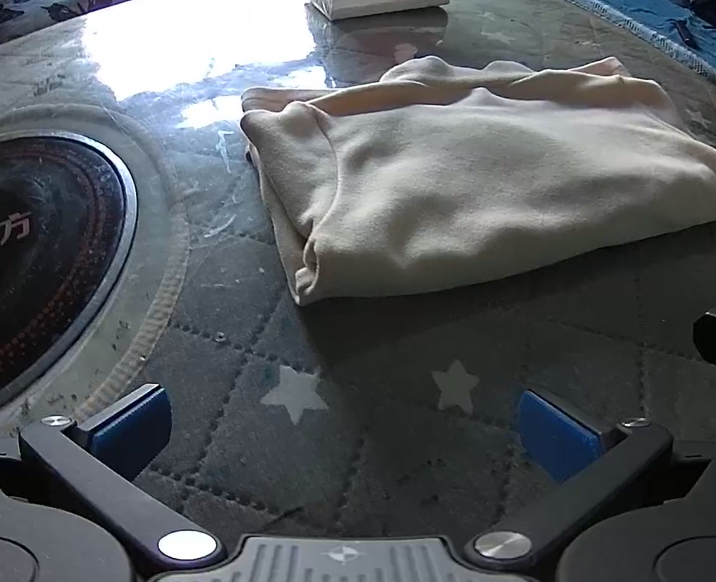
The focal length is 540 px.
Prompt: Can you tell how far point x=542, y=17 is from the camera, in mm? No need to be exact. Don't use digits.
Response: four hundred sixty-two millimetres

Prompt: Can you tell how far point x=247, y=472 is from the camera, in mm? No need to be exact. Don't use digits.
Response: one hundred seventy-five millimetres

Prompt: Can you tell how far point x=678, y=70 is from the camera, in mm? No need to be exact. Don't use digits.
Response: four hundred six millimetres

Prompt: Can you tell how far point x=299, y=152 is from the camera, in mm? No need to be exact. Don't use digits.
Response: two hundred forty-eight millimetres

